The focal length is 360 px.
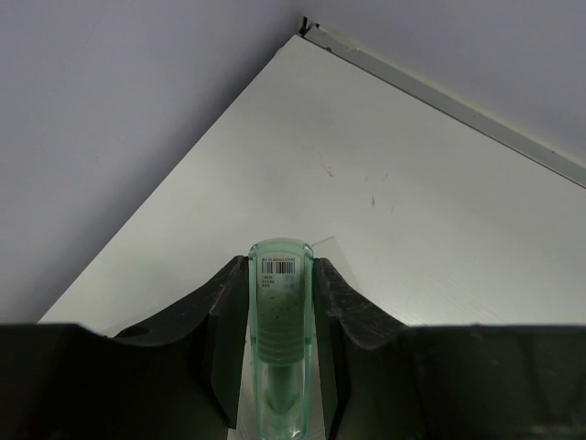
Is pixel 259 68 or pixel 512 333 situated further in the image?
pixel 259 68

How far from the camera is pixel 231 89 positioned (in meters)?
0.39

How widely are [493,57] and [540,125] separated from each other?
0.299 ft

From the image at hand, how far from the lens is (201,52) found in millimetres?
321

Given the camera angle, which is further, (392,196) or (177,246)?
(392,196)

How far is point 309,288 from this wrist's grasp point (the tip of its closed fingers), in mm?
46

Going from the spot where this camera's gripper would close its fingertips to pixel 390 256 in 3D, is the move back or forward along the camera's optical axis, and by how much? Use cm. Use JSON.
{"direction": "forward", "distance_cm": 17.3}

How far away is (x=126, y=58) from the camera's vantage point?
0.839 ft

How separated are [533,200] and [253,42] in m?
0.33

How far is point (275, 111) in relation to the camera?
0.37m

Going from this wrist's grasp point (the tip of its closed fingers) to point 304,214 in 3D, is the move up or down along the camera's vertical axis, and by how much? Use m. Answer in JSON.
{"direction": "up", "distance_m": 0.026}

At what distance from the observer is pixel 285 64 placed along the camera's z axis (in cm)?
39.4

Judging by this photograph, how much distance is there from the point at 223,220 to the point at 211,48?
159 mm

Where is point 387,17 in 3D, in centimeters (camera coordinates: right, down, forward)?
(9.6, -21.7, 37.2)

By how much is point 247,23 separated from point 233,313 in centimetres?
35.0

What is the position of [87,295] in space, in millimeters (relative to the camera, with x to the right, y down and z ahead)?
(-177, 60, 302)

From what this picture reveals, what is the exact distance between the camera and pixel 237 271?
0.398ft

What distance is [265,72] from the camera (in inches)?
15.30

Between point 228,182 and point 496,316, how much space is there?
26.8 centimetres

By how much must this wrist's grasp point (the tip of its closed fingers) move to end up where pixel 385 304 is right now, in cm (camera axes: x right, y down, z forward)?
(8.3, 5.2, 15.7)

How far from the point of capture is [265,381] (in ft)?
0.45

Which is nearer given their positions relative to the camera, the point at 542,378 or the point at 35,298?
the point at 542,378

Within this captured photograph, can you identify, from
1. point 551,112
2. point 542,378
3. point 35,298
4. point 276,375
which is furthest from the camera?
point 551,112

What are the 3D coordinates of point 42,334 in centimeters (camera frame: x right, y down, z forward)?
(-2.4, 1.0, 3.4)

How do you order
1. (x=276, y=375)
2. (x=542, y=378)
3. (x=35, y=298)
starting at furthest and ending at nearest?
1. (x=35, y=298)
2. (x=276, y=375)
3. (x=542, y=378)

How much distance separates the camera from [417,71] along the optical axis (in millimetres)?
403
